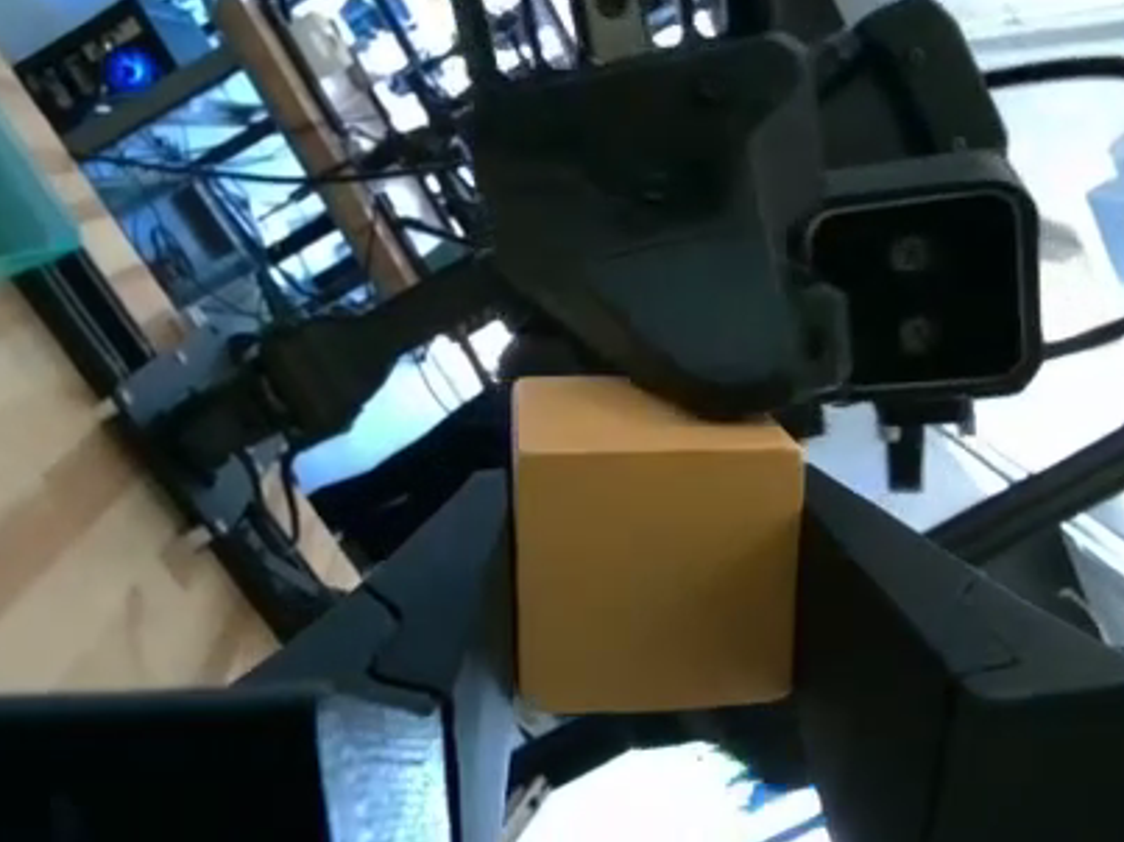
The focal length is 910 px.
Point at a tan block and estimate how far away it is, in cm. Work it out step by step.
Location: (656, 489)
Endpoints: (658, 402), (658, 709)
Size in pixels = 709 − 402 = 307 px
Real size ≈ 3.4 cm
Depth = focal length × real size ÷ size in pixels = 910 × 3.4 ÷ 307 = 10.1 cm
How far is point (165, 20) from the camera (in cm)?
247.0
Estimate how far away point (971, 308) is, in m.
0.193
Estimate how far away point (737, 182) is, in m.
0.139
